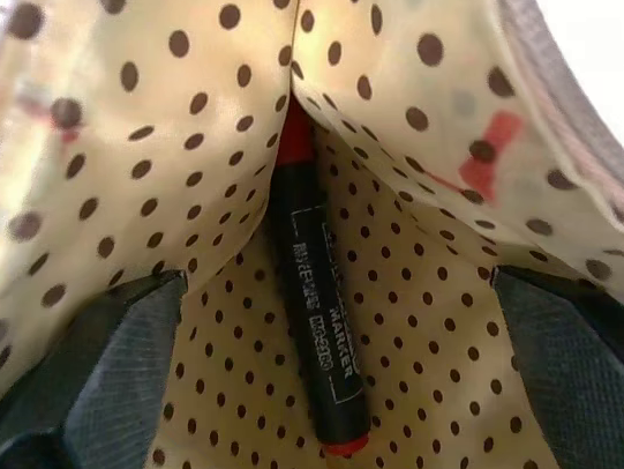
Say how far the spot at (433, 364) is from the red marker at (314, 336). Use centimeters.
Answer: 3.6 cm.
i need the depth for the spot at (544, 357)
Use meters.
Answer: 0.079 m.
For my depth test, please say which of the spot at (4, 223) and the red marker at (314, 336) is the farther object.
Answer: The red marker at (314, 336).
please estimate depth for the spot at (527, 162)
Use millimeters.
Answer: 61 mm.
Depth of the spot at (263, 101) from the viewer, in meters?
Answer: 0.089 m.
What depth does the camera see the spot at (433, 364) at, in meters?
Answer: 0.131 m.
